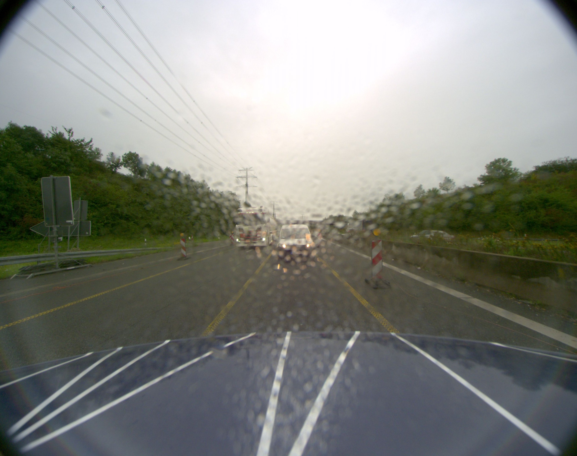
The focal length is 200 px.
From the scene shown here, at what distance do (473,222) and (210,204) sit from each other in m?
59.4

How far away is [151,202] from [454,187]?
84248mm

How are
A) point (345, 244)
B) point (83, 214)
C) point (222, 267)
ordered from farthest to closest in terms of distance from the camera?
point (345, 244), point (83, 214), point (222, 267)

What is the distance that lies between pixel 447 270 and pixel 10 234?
34.2 m

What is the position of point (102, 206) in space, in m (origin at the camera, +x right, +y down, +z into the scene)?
(-23.06, -2.92, 24.91)

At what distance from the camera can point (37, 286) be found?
6.78m

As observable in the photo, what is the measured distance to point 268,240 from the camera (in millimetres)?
16608

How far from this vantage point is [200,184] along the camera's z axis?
66.6 m

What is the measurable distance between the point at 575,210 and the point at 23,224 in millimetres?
74357

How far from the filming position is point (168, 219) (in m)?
32.9

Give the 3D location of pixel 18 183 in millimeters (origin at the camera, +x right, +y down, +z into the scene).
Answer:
(-26147, -4538, 19517)

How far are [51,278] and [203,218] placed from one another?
33.8 meters

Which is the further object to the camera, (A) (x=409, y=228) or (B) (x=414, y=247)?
(A) (x=409, y=228)

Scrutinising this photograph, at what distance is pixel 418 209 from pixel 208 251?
213 feet

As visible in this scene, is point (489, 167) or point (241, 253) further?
point (489, 167)

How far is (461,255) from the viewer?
18.7 feet

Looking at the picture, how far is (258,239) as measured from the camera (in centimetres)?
1585

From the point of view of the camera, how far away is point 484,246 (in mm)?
5747

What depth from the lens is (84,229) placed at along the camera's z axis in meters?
13.1

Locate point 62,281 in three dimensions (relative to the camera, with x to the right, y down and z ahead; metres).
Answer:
(-8.17, 1.85, 7.29)

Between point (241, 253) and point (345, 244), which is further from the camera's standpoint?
point (345, 244)

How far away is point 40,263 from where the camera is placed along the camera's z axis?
345 inches

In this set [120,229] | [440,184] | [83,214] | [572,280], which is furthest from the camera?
[440,184]
